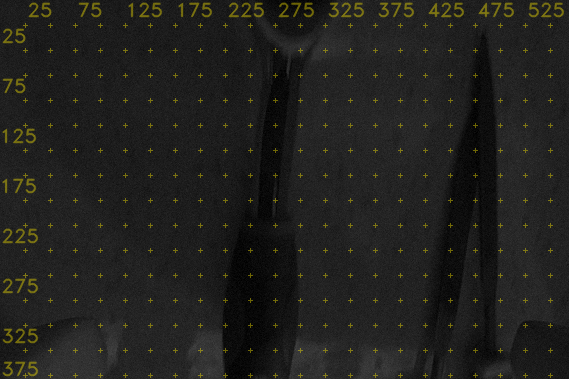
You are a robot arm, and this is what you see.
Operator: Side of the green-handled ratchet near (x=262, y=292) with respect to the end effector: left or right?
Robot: left
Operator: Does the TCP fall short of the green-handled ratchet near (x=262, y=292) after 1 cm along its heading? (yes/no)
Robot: yes
